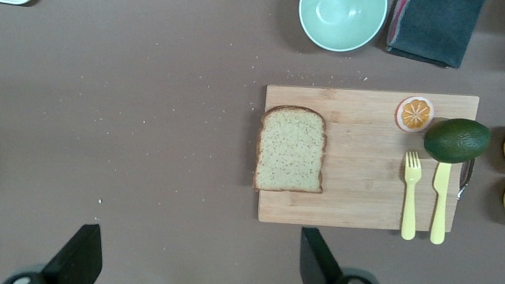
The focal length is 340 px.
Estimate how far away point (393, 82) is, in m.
0.534
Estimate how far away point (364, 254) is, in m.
0.604
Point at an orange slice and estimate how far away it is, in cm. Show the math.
Position in the image: (415, 110)
Edges: (396, 113), (433, 113)
Apparent size = 433 - 396 = 37 px
Actual size: about 5.7 cm
Distance = focal length * actual size / apparent size = 340 * 5.7 / 37 = 52.4 cm
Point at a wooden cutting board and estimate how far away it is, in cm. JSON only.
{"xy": [363, 184], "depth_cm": 56.3}
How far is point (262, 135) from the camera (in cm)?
53.4
